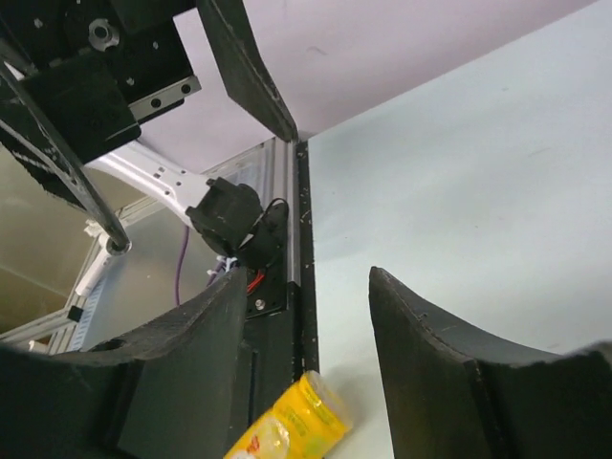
**Question:** Camera-to-pixel [202, 258] range? Reply in plain English.
**Answer:** It's 0.671 m away.

**Question:** Who's closer to the camera, pixel [231, 56] or pixel [309, 393]? Reply in plain English.
**Answer:** Pixel [231, 56] sits closer.

**Question:** Depth check: which is nearer the camera, pixel [587, 59] or pixel [153, 212]? Reply in plain English.
**Answer:** That would be pixel [587, 59].

